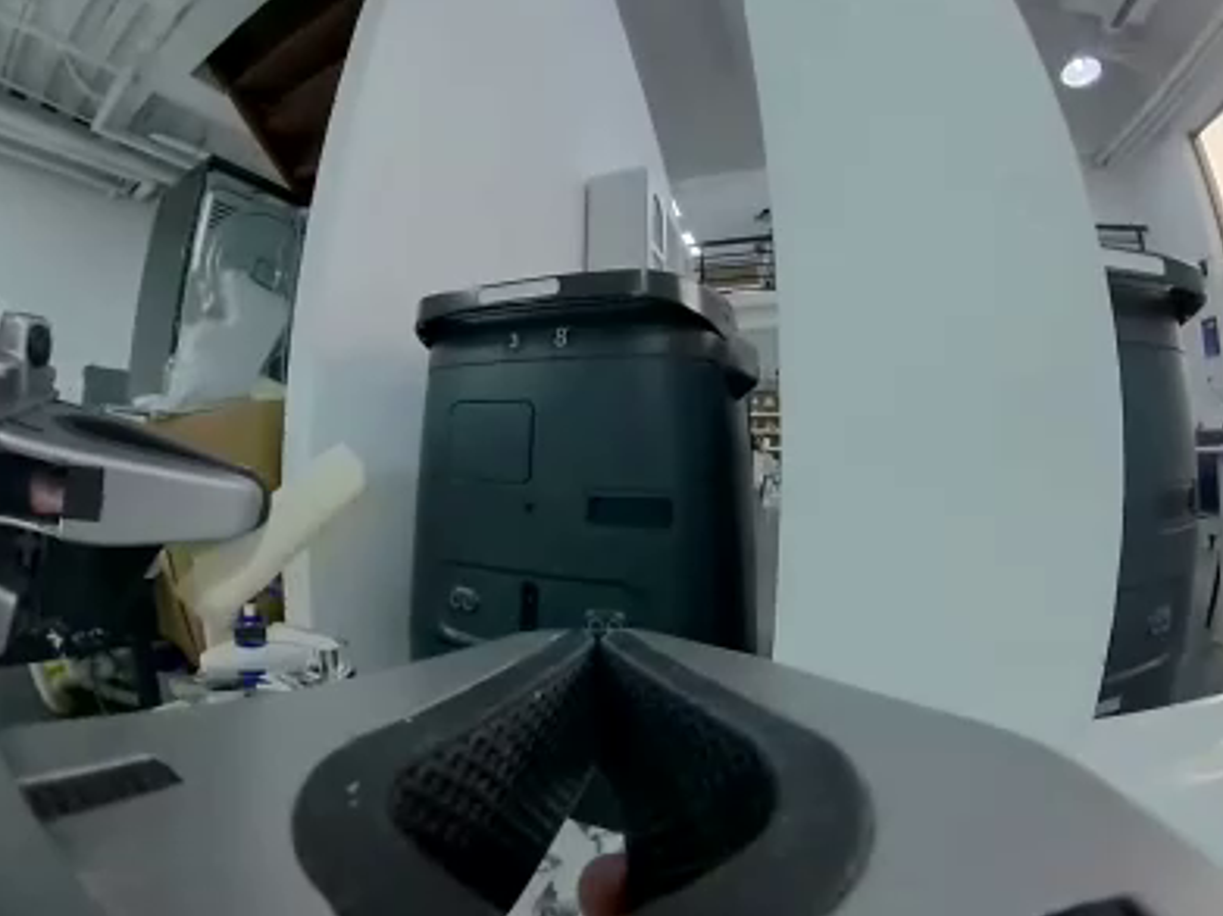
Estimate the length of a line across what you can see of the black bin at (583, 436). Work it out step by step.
Physical size ≈ 52.6 cm
Opposite edges: (420, 465), (749, 465)
Size in pixels = 749 - 420 = 329 px
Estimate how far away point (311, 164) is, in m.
2.043
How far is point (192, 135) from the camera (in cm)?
207.6
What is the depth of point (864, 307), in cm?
25.3
